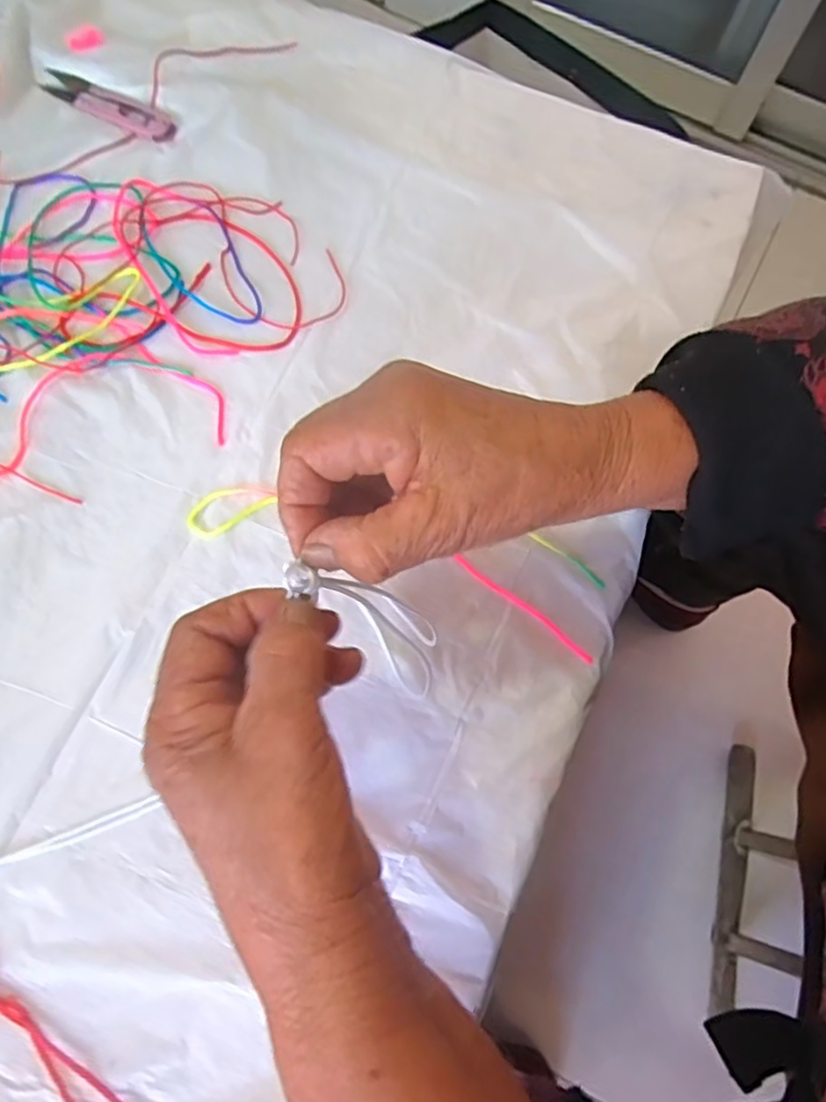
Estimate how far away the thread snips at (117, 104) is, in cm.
43.2
